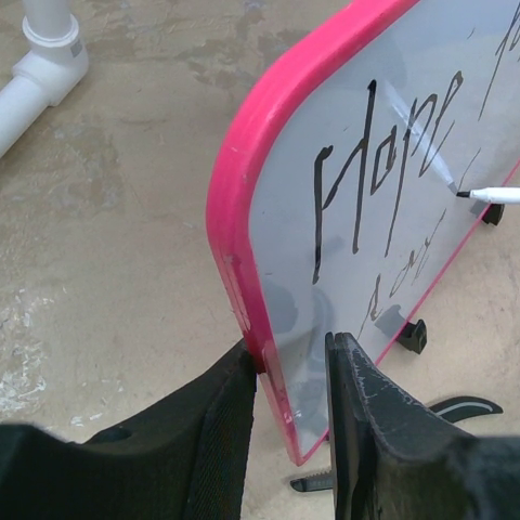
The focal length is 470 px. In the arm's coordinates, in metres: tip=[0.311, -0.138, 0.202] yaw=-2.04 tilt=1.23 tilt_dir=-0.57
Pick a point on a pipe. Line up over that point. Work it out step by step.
Pipe: pixel (50, 69)
Spot straight below the gripper: (298, 340)
Error right in the image ≈ -0.144 m
Error up in the image ≈ 0.207 m
Image right, in the arm's axes = (cos(yaw), sin(yaw)) = (cos(-2.04), sin(-2.04)) = (-0.452, -0.892)
Image up, in the arm's axes = (-sin(yaw), cos(yaw)) = (0.892, -0.452)
Move = error right × image right + error up × image up = -0.144 × (-0.452, -0.892) + 0.207 × (0.892, -0.452) = (0.250, 0.035) m
New position = tip + move = (0.311, -0.138) + (0.250, 0.035) = (0.561, -0.103) m
Distance to move = √(0.250² + 0.035²) = 0.252 m
Lined up before the move (within 0.02 m)? 0.252 ≥ 0.02, so no
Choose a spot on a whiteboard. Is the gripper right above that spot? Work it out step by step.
Whiteboard: pixel (398, 107)
Spot straight below the gripper: (298, 340)
Error right in the image ≈ 0.008 m
Error up in the image ≈ 0.043 m
Image right, in the arm's axes = (cos(yaw), sin(yaw)) = (cos(-2.04), sin(-2.04)) = (-0.452, -0.892)
Image up, in the arm's axes = (-sin(yaw), cos(yaw)) = (0.892, -0.452)
Move = error right × image right + error up × image up = 0.008 × (-0.452, -0.892) + 0.043 × (0.892, -0.452) = (0.035, -0.027) m
New position = tip + move = (0.311, -0.138) + (0.035, -0.027) = (0.346, -0.165) m
Distance to move = √(0.035² + (-0.027)²) = 0.044 m
Lined up (within 0.02 m)? 0.044 ≥ 0.02, so no
